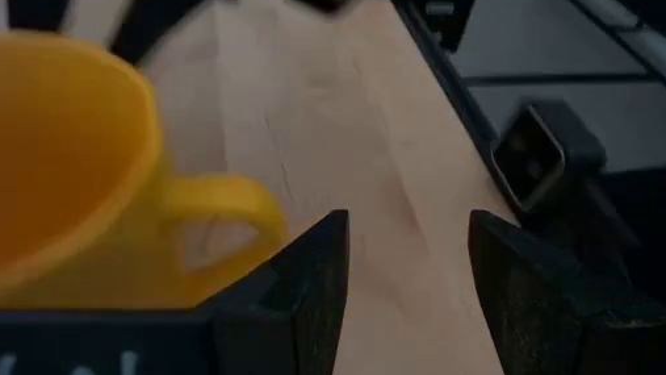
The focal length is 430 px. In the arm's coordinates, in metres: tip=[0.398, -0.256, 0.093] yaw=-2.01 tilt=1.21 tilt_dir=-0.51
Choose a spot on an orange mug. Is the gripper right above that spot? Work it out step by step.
Orange mug: at (25, 100)
Spot straight below the gripper: (363, 373)
Gap right in the picture: about -0.113 m
Gap up in the picture: about 0.032 m
Picture right, in the arm's axes = (cos(yaw), sin(yaw)) = (cos(-2.01), sin(-2.01)) = (-0.425, -0.905)
Picture up, in the arm's axes = (-sin(yaw), cos(yaw)) = (0.905, -0.425)
Move = gap right * picture right + gap up * picture up = -0.113 * (-0.425, -0.905) + 0.032 * (0.905, -0.425) = (0.077, 0.089) m
Target = tip + move = (0.398, -0.256) + (0.077, 0.089) = (0.475, -0.167) m
Distance to move = sqrt(0.077^2 + 0.089^2) = 0.118 m
Lined up (within 0.02 m)? 0.118 >= 0.02, so no
